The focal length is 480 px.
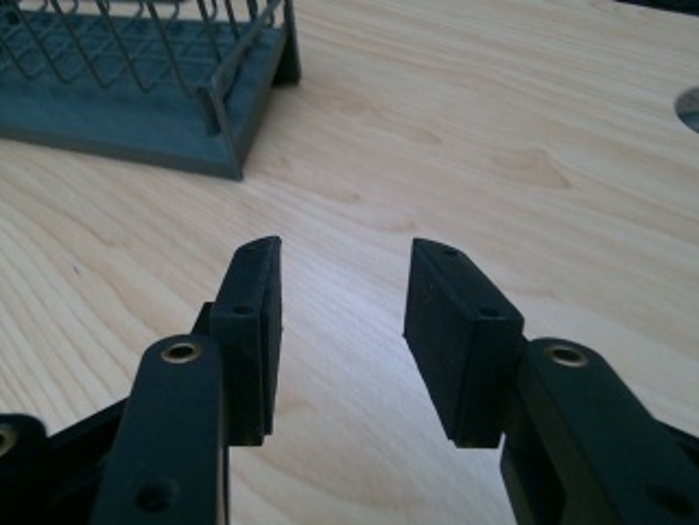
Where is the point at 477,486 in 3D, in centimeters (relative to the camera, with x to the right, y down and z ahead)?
(4.3, 7.5, 16.3)

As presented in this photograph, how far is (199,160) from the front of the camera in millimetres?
251

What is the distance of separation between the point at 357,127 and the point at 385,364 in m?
0.145

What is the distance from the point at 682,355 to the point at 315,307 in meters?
0.141

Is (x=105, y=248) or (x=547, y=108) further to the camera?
(x=547, y=108)

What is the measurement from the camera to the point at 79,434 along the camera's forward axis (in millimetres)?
62

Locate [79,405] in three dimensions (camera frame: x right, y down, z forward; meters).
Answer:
(-0.111, 0.059, 0.185)

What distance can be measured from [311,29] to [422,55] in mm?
88

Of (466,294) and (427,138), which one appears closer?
(466,294)

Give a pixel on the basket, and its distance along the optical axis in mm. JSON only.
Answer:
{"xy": [119, 75], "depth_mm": 275}

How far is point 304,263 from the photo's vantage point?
0.221 m

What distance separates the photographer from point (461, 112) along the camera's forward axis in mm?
277

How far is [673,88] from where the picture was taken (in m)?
0.277

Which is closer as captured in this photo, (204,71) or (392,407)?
(392,407)

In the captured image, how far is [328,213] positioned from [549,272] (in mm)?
104

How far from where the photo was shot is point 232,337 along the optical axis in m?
0.075

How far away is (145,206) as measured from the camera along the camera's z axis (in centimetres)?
24.8

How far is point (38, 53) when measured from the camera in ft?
0.976
